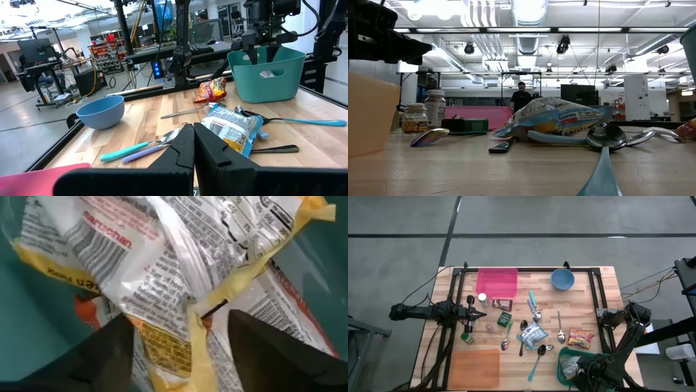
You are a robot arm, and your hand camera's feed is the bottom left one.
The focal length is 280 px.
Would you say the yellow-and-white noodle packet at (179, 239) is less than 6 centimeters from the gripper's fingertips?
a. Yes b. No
a
